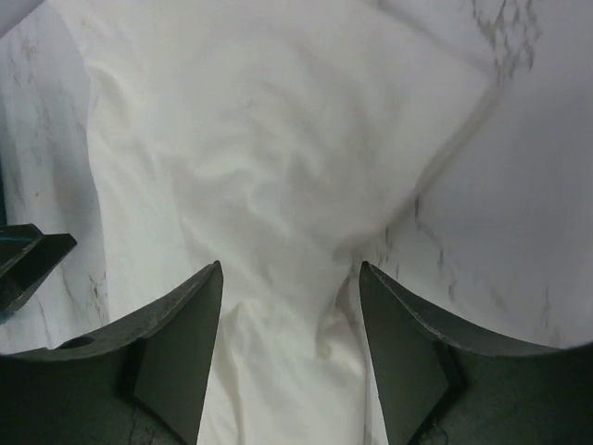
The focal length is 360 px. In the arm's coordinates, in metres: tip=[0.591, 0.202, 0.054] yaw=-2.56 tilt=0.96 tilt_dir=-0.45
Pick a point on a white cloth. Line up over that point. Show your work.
White cloth: pixel (264, 132)
Spot straight below the gripper: (334, 260)
Gap right in the image ≈ -0.041 m
Gap up in the image ≈ 0.065 m
Image right, in the arm's axes = (cos(yaw), sin(yaw)) = (cos(-2.56), sin(-2.56)) = (-0.836, -0.549)
Image up, in the arm's axes = (-sin(yaw), cos(yaw)) = (0.549, -0.836)
Move = gap right * image right + gap up * image up = -0.041 * (-0.836, -0.549) + 0.065 * (0.549, -0.836) = (0.070, -0.032) m
Goal = tip + move = (0.591, 0.202) + (0.070, -0.032) = (0.661, 0.170) m
Length of the move = sqrt(0.070^2 + (-0.032)^2) = 0.077 m
Already lined up (within 0.02 m)? 0.077 >= 0.02, so no
